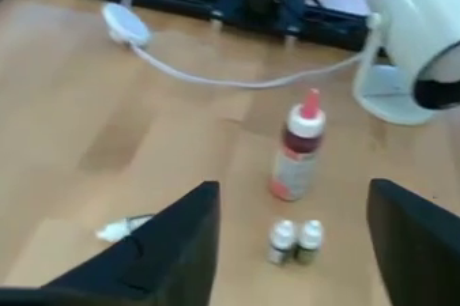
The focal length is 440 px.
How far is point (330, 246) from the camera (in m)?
0.390
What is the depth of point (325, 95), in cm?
55.2
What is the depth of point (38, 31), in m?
0.576
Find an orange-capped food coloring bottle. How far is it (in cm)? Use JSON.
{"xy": [305, 125], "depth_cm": 36.4}
